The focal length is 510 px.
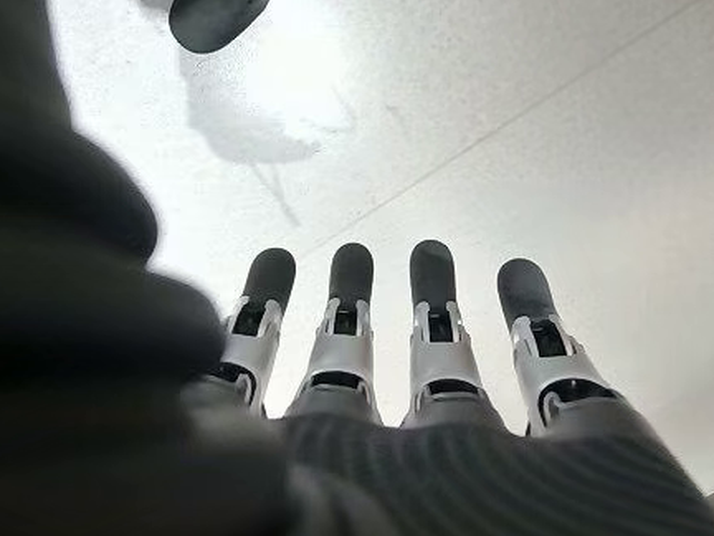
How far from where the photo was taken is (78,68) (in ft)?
1.657

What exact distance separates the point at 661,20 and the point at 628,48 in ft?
0.164

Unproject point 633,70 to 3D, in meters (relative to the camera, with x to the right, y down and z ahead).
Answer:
(0.355, -0.256, 0.660)

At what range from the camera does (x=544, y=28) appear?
23.80 inches

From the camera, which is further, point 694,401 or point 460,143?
point 694,401

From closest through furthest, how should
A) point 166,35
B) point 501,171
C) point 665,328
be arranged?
point 166,35, point 501,171, point 665,328

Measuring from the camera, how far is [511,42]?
602 mm

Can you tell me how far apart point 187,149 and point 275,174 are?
0.099 meters

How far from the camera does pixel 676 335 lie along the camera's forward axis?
90.1cm

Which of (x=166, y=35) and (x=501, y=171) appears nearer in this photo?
(x=166, y=35)

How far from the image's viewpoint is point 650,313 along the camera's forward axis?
863 millimetres

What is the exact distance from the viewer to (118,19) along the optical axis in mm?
494

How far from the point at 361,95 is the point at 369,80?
1.9cm

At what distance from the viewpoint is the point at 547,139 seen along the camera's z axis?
0.675 metres

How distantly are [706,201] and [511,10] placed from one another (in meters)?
0.445

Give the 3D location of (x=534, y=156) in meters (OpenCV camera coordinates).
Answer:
(0.235, -0.150, 0.681)

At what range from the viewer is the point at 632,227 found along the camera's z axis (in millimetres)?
776

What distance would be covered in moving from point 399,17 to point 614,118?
331mm

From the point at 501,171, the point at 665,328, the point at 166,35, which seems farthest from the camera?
the point at 665,328

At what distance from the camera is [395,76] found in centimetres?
58.4

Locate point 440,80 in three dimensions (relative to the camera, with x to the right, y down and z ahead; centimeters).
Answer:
(9.9, -22.4, 60.0)

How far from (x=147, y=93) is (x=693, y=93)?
691 mm

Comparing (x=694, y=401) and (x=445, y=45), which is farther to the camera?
(x=694, y=401)
